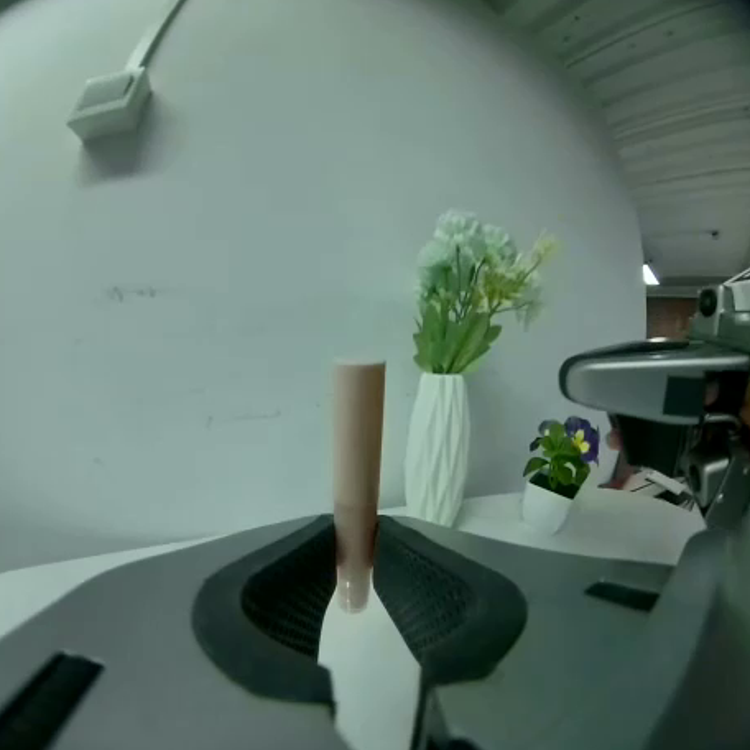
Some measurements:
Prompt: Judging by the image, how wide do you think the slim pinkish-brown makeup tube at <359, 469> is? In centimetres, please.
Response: 1.7

